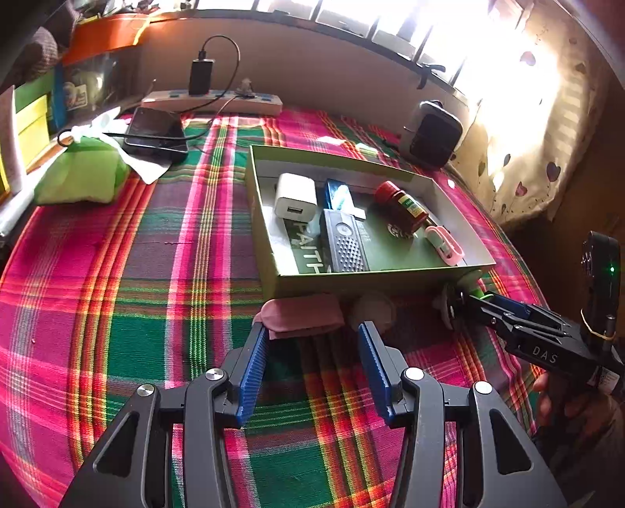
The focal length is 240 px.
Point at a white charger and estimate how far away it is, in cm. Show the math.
Location: (296, 196)
Edges: (276, 194), (316, 201)
Apparent size = √((316 − 276)² + (201 − 194)²) = 41 px
Physical size ≈ 3.2 cm
Distance = focal length × physical size ÷ apparent size = 240 × 3.2 ÷ 41 = 18.7 cm
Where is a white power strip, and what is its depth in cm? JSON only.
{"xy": [265, 104], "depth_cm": 34.4}
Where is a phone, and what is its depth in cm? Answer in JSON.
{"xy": [148, 122], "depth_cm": 20.6}
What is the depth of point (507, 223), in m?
0.554
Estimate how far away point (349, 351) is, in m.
0.141
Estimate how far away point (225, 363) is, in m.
0.083
